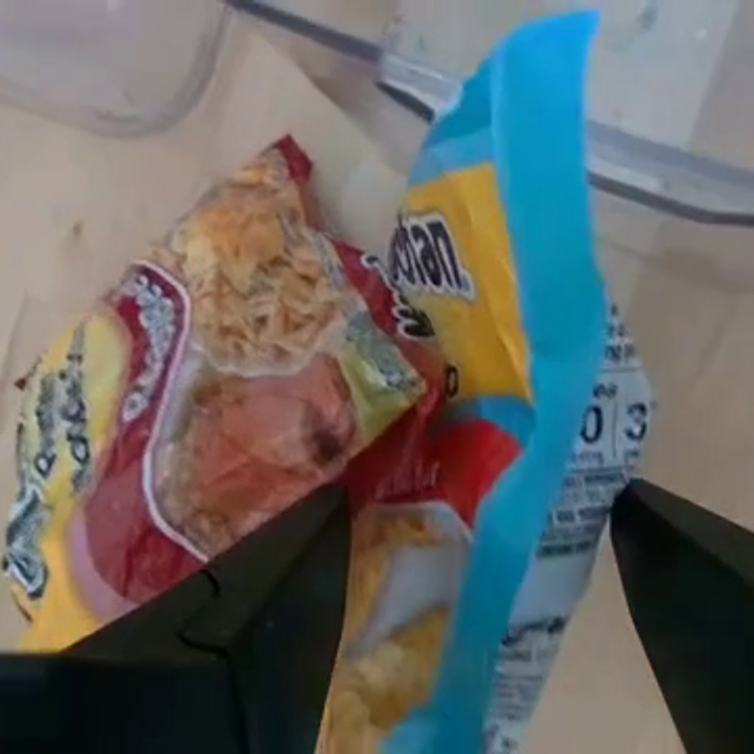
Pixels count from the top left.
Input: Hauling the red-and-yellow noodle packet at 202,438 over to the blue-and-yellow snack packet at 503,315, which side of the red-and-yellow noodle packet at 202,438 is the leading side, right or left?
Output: right
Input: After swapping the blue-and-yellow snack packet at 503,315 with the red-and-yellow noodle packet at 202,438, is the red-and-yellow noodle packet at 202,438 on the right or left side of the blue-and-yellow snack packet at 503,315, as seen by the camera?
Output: right
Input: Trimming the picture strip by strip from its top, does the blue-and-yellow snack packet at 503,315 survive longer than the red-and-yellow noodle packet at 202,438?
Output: no
